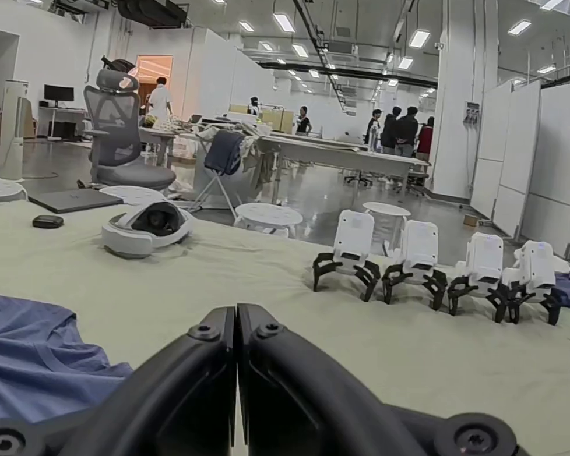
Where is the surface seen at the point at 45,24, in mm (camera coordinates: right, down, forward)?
(-5231, -4271, 4927)

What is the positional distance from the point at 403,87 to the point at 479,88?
2144 mm

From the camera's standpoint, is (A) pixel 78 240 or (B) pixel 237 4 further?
(B) pixel 237 4

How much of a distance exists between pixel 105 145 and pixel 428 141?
594.2 cm

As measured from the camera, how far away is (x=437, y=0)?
5.295 metres

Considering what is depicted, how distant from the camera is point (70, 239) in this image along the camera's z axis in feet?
2.450

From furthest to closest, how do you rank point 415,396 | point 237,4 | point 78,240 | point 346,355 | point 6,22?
point 237,4, point 6,22, point 78,240, point 346,355, point 415,396

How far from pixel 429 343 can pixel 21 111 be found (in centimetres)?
354.7

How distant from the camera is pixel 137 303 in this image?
565 millimetres

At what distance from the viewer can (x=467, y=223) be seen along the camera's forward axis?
4.022m

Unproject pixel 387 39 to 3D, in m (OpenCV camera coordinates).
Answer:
(2.687, -4.493, 7.023)

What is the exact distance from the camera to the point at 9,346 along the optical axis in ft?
1.056

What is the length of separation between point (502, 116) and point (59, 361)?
5.277m

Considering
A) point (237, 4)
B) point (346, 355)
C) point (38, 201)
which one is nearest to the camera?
point (346, 355)

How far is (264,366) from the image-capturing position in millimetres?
83

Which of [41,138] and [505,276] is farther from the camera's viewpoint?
[41,138]

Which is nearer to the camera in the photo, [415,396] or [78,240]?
[415,396]

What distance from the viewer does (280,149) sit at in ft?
7.799

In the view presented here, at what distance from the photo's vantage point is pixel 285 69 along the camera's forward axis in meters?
7.099

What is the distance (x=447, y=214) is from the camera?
4.590 metres

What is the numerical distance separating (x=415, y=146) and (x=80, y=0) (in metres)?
8.109

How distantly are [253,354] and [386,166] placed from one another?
2.322 metres

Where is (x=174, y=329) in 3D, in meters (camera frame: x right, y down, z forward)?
(-0.177, 0.174, 0.519)
